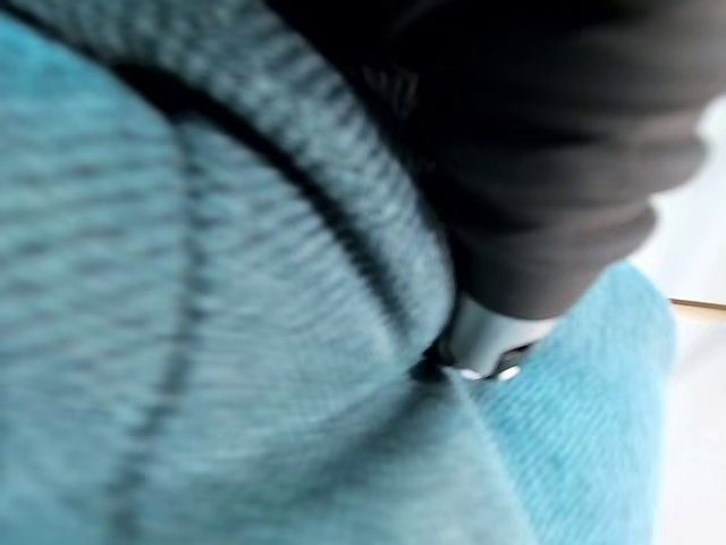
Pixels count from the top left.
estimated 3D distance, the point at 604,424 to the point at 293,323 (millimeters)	90
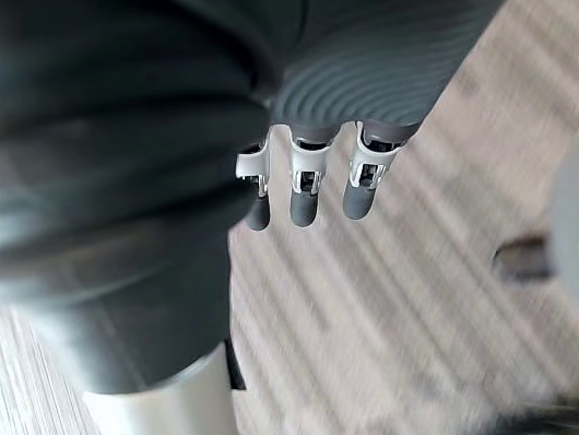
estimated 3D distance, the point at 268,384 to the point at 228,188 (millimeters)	754
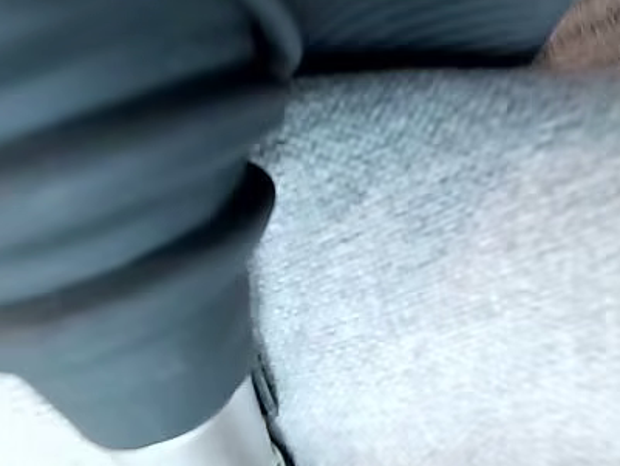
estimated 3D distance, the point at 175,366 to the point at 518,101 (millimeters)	60
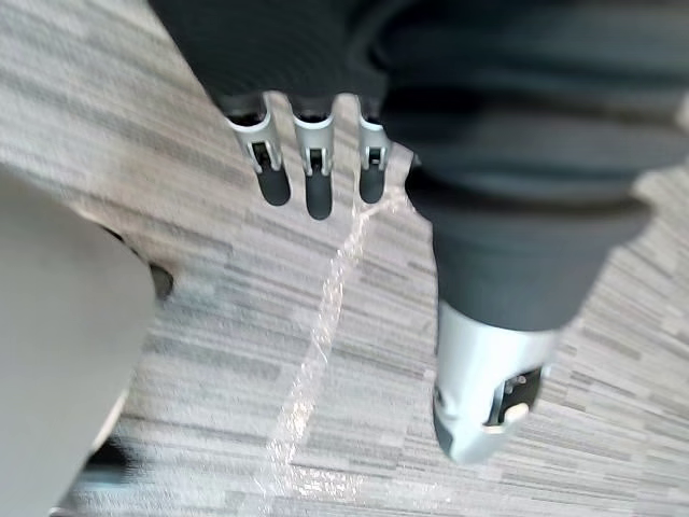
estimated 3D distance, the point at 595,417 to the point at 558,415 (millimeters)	168
